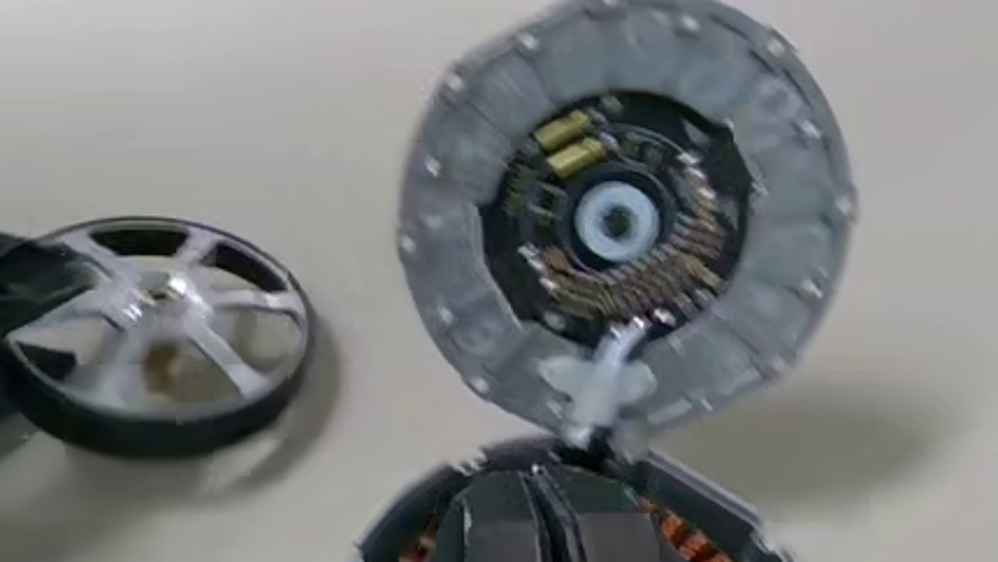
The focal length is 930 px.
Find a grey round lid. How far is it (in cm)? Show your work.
Pixel: (630, 193)
Opposite edges: (424, 318), (826, 106)
Span in pixels = sqrt((826 - 424)**2 + (318 - 106)**2) = 454 px
True span ~ 8.9 cm
Distance from the camera = focal length * true span / span in pixels = 930 * 8.9 / 454 = 18.2 cm
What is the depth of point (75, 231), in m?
0.251
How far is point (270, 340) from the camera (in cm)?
26.0
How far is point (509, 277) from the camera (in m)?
0.193
